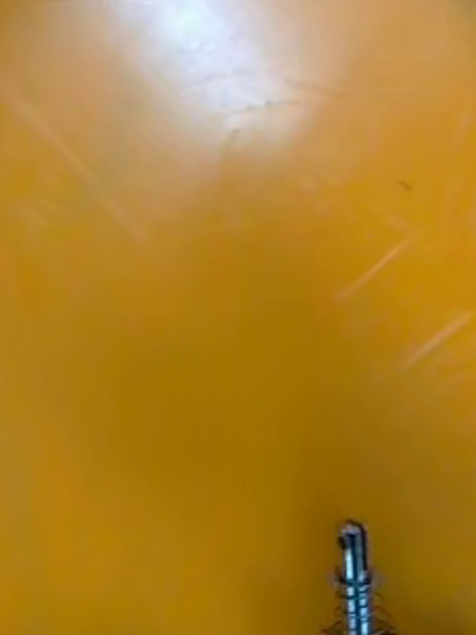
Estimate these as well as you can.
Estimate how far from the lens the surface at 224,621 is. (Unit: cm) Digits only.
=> 14.7
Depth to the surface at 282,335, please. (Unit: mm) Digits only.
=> 139
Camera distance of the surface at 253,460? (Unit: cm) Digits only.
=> 14.2
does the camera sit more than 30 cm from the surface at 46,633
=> No
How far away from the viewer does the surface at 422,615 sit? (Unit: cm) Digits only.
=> 14.5
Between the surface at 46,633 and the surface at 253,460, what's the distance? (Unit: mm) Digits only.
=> 50
